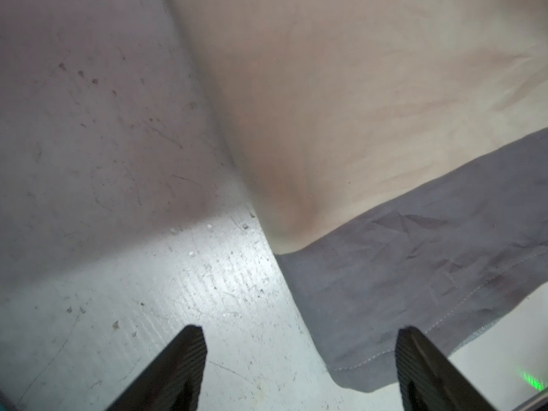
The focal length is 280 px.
If the hand keeps moving straight where it points, how far until the fingertips are level with the beige cloth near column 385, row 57? Answer in millimetres.

64 mm

How far must the end effector travel sideways and vertically to aim directly at the beige cloth? Answer in millimetres.

right 36 mm; up 80 mm

